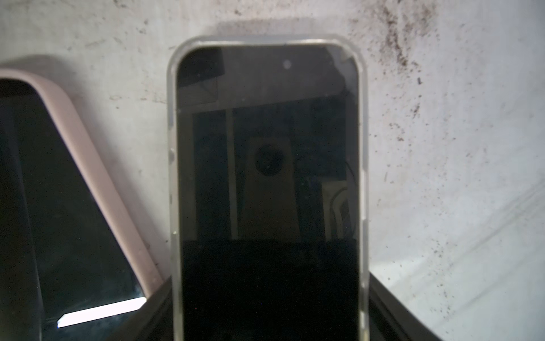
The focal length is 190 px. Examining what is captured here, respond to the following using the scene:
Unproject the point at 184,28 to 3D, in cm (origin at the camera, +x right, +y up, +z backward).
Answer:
(-3.9, 6.0, -8.8)

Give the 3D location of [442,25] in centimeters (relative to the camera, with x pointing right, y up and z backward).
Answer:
(9.7, 7.4, -10.6)

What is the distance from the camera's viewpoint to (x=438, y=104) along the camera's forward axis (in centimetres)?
11.0

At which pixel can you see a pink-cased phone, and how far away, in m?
[74, 206], 0.080 m

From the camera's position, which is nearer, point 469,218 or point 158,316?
point 158,316

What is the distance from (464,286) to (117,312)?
202mm

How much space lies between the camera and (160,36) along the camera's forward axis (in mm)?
87

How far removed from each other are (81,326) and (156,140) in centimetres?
8.5

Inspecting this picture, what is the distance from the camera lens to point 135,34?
8.5 cm

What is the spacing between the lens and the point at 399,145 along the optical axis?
0.358 ft

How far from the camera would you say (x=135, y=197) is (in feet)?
0.30

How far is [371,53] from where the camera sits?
101 millimetres

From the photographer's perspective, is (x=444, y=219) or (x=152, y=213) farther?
(x=444, y=219)

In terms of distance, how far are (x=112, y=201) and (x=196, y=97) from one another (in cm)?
5.8

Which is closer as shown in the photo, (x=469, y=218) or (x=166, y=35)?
(x=166, y=35)

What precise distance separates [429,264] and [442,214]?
0.03 meters

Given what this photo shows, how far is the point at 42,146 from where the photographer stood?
76 mm

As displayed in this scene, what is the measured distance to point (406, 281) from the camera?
11.9 centimetres

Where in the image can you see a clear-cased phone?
(265, 162)
